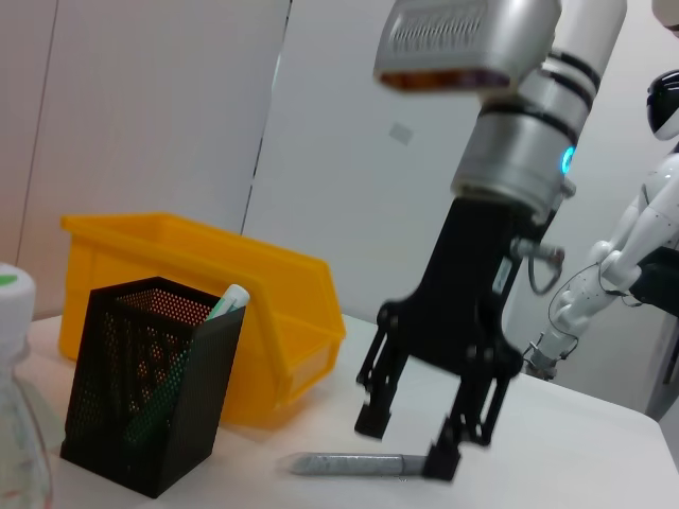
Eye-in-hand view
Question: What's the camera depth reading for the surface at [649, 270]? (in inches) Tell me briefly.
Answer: The camera is 72.8 inches from the surface at [649, 270].

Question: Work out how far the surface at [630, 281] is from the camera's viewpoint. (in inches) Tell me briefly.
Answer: Maybe 71.7 inches.

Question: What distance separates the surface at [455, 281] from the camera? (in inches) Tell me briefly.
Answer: It's about 14.8 inches away.

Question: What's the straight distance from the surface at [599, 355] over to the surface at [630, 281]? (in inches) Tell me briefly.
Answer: Straight line: 23.8 inches.

